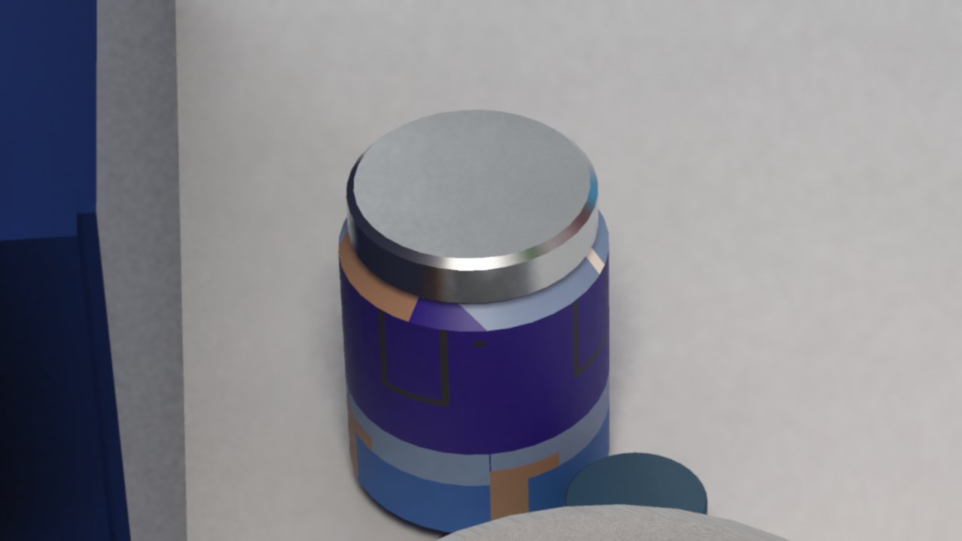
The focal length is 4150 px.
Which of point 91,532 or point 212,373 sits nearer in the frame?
point 91,532

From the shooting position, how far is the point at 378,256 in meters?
1.05

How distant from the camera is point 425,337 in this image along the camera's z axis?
3.459 feet

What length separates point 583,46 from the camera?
49.89 inches

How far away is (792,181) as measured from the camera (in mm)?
1215

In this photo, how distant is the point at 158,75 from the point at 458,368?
0.396ft

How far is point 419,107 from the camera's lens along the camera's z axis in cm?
124.6

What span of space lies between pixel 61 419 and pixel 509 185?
0.31 meters

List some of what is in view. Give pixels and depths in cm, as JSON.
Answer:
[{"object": "jar", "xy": [474, 318], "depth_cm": 105.0}]

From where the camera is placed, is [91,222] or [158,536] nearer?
[91,222]

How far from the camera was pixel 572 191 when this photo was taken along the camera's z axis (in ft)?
3.48

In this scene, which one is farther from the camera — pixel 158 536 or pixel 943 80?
pixel 943 80

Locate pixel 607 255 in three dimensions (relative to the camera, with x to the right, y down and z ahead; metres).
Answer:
(0.033, -0.004, 1.072)

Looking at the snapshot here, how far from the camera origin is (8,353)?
76.0cm

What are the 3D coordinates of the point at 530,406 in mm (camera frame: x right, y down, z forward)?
(13, 35, 1070)

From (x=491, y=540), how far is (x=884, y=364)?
173mm

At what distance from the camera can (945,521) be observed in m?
1.10

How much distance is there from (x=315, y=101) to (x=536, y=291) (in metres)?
0.22
